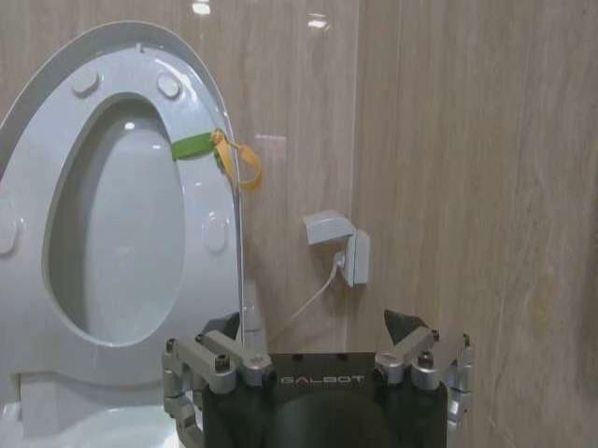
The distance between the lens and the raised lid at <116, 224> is 20.0 inches.
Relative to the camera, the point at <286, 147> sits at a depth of 32.2 inches.
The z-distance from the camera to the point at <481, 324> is 14.9 inches.
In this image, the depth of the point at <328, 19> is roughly 31.8 inches.
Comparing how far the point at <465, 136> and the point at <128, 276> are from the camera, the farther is the point at <128, 276>.
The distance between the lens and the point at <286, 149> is 32.2 inches.
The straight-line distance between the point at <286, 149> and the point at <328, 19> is 11.3 inches.
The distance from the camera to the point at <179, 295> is 17.2 inches.
